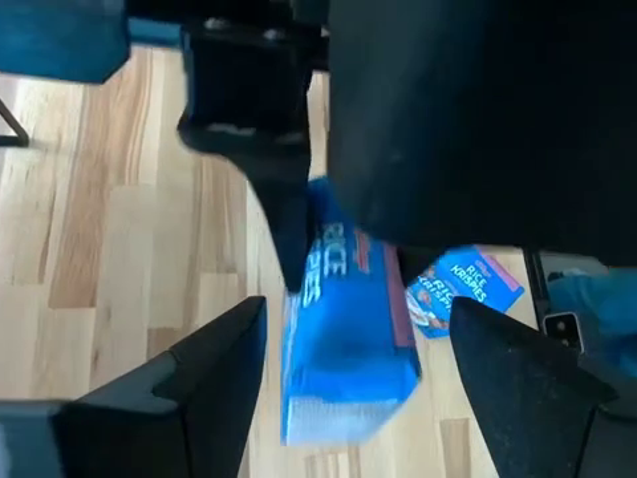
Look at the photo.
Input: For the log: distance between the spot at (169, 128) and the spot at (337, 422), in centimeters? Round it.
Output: 38
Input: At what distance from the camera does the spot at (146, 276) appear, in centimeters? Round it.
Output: 40
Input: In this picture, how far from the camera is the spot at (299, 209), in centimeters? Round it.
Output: 12
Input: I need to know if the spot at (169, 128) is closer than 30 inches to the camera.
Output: yes
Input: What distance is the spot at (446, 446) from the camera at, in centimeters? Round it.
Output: 41
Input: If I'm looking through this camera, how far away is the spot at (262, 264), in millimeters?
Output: 424
